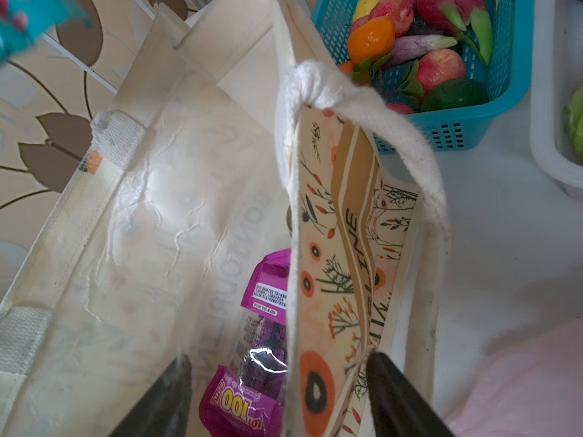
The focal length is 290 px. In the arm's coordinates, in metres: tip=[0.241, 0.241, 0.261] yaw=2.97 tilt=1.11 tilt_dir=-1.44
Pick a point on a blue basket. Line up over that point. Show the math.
Blue basket: at (455, 134)
Where the gripper would land: (409, 387)
Offset right in the picture ≈ 0.106 m
Offset up in the picture ≈ 0.211 m
Picture right, in the arm's axes = (cos(yaw), sin(yaw)) = (cos(2.97), sin(2.97)) = (-0.985, 0.171)
Picture up, in the arm's axes = (-sin(yaw), cos(yaw)) = (-0.171, -0.985)
Move = offset right × picture right + offset up × picture up = 0.106 × (-0.985, 0.171) + 0.211 × (-0.171, -0.985) = (-0.140, -0.190) m
Target = tip + move = (0.241, 0.241) + (-0.140, -0.190) = (0.101, 0.051) m
Length of the move = √((-0.140)² + (-0.190)²) = 0.236 m
Lined up to begin with (within 0.02 m)? 0.236 ≥ 0.02, so no
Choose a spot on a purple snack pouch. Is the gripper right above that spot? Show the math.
Purple snack pouch: at (240, 406)
Where the gripper would land: (409, 387)
Offset right in the picture ≈ -0.109 m
Offset up in the picture ≈ -0.012 m
Picture right, in the arm's axes = (cos(yaw), sin(yaw)) = (cos(2.97), sin(2.97)) = (-0.985, 0.171)
Picture up, in the arm's axes = (-sin(yaw), cos(yaw)) = (-0.171, -0.985)
Move = offset right × picture right + offset up × picture up = -0.109 × (-0.985, 0.171) + (-0.012) × (-0.171, -0.985) = (0.109, -0.007) m
Target = tip + move = (0.241, 0.241) + (0.109, -0.007) = (0.350, 0.234) m
Length of the move = √(0.109² + (-0.007)²) = 0.109 m
Lined up (within 0.02 m)? 0.109 ≥ 0.02, so no
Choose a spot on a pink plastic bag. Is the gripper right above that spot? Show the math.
Pink plastic bag: at (571, 402)
Where the gripper would land: (409, 387)
Offset right in the picture ≈ 0.115 m
Offset up in the picture ≈ -0.014 m
Picture right, in the arm's axes = (cos(yaw), sin(yaw)) = (cos(2.97), sin(2.97)) = (-0.985, 0.171)
Picture up, in the arm's axes = (-sin(yaw), cos(yaw)) = (-0.171, -0.985)
Move = offset right × picture right + offset up × picture up = 0.115 × (-0.985, 0.171) + (-0.014) × (-0.171, -0.985) = (-0.111, 0.033) m
Target = tip + move = (0.241, 0.241) + (-0.111, 0.033) = (0.130, 0.274) m
Length of the move = √((-0.111)² + 0.033²) = 0.116 m
Lined up (within 0.02 m)? 0.116 ≥ 0.02, so no
